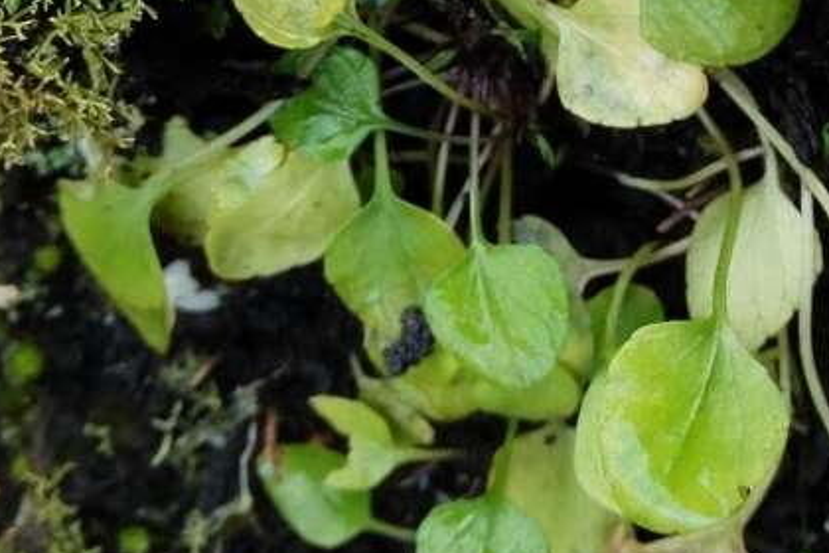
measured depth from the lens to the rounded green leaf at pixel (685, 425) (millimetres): 126
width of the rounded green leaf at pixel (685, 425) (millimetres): 13
